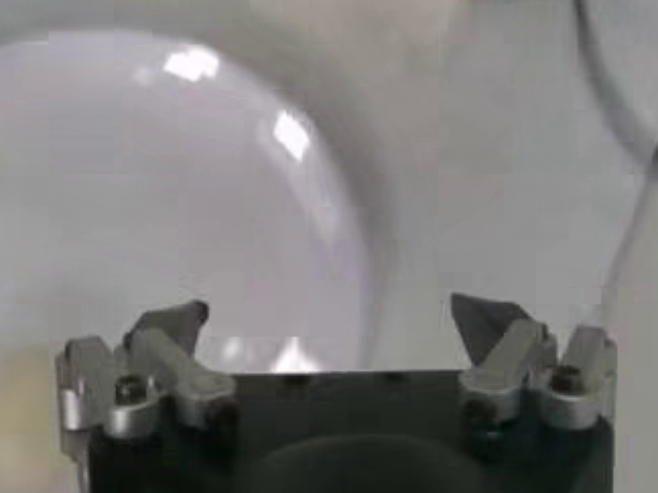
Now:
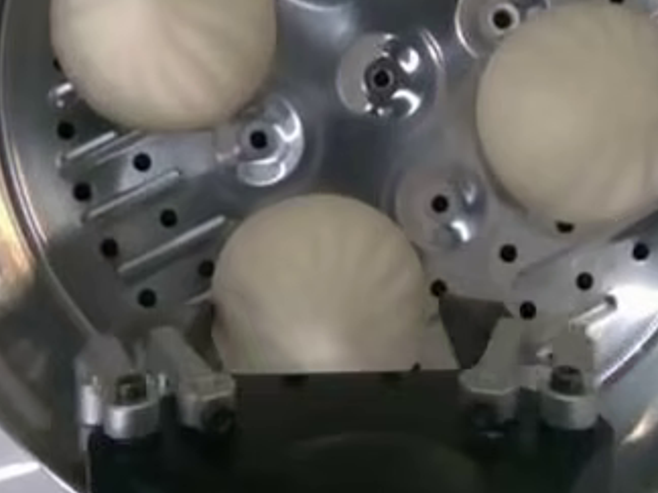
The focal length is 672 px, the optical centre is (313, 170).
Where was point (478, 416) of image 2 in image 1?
on the gripper
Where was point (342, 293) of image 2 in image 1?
out of view
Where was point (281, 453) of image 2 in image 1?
on the gripper
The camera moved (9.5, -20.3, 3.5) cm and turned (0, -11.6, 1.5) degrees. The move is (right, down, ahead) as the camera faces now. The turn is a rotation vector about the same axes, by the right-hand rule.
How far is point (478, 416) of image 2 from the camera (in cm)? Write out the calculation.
In image 1: it moves with the camera, so can't triangulate
Estimated depth ≈ 15.2 cm
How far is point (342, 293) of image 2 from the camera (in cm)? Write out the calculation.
In image 1: out of view, so can't triangulate
Estimated depth ≈ 23.1 cm
